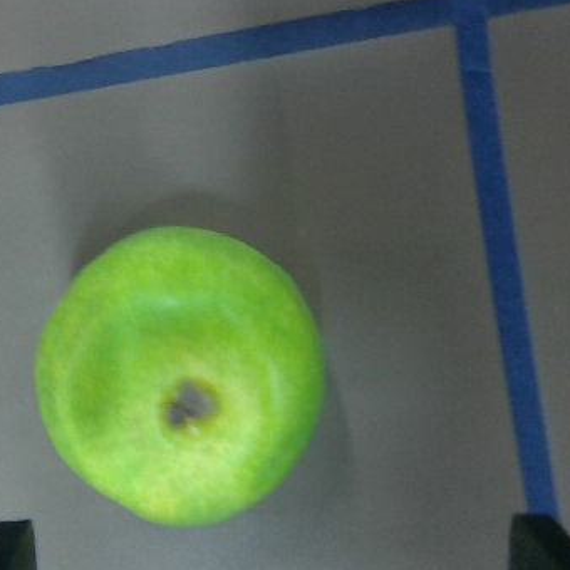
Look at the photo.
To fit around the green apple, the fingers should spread 73 millimetres.
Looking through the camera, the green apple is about 188 millimetres away.
